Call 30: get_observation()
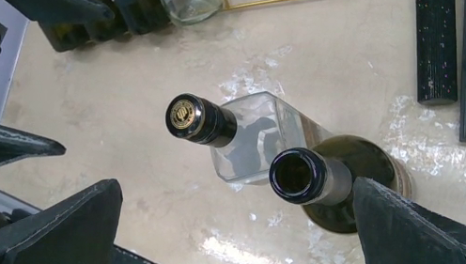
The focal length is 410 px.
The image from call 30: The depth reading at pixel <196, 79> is 60.2 cm.
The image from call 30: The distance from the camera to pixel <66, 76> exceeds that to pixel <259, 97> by 41.3 cm.
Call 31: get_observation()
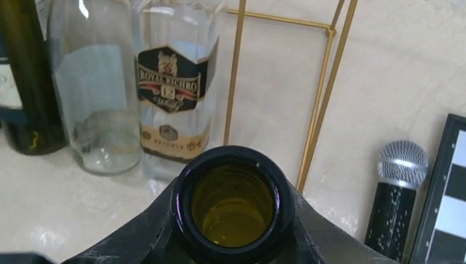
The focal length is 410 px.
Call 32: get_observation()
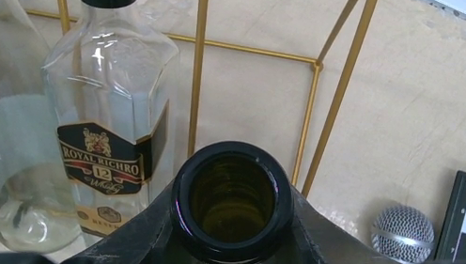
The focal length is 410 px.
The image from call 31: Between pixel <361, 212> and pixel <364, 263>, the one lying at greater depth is pixel <361, 212>.
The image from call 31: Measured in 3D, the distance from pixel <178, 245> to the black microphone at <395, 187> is 35.4 cm.
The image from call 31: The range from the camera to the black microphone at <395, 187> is 40.6 cm.
